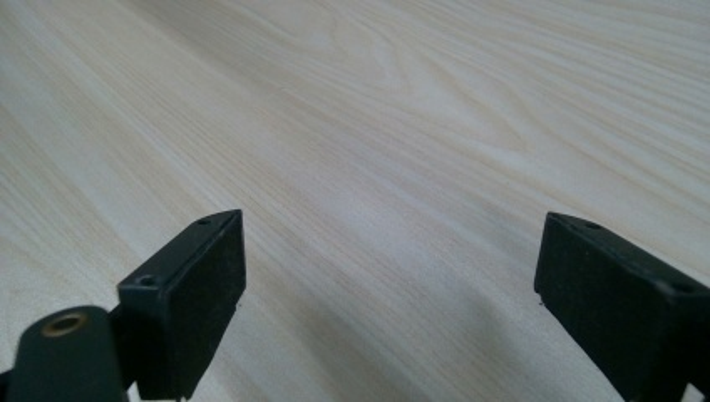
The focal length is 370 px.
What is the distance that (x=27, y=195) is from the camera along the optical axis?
150mm

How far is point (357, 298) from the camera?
4.84 inches

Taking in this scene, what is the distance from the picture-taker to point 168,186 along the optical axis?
0.148 meters

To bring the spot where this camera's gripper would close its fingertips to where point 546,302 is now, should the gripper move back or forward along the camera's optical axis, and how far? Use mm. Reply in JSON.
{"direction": "back", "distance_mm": 20}

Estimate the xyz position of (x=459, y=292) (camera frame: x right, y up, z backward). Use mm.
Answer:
(35, -31, -122)

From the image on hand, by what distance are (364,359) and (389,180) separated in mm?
67

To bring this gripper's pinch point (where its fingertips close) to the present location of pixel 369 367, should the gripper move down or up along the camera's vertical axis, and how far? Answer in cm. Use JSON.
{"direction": "down", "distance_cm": 4.5}

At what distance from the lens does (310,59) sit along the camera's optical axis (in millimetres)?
181

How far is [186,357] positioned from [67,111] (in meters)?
0.166

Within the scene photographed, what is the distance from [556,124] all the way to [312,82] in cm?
11.0

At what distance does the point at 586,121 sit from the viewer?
0.154 metres

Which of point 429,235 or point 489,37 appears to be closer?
point 429,235

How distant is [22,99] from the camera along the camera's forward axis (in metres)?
0.178

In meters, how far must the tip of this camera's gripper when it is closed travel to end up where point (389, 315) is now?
0.032

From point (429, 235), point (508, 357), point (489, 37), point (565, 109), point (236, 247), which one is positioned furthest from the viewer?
point (489, 37)

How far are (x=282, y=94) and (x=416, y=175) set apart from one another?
7.5 centimetres

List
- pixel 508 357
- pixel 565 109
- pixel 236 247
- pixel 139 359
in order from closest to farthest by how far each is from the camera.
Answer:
pixel 139 359 < pixel 236 247 < pixel 508 357 < pixel 565 109

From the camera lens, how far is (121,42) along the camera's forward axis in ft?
0.641

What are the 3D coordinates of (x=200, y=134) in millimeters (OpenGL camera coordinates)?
(-68, 29, -161)

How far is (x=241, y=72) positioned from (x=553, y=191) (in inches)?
5.89

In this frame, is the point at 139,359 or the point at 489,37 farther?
the point at 489,37

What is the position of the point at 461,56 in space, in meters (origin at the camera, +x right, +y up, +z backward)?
(0.052, 0.070, -0.177)

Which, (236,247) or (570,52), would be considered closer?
(236,247)

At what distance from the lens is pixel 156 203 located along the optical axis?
0.475 feet

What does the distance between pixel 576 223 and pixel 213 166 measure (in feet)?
0.431

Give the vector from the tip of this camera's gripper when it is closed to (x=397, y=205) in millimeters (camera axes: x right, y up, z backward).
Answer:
(8, 5, -27)

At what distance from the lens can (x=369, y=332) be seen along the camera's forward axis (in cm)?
11.8
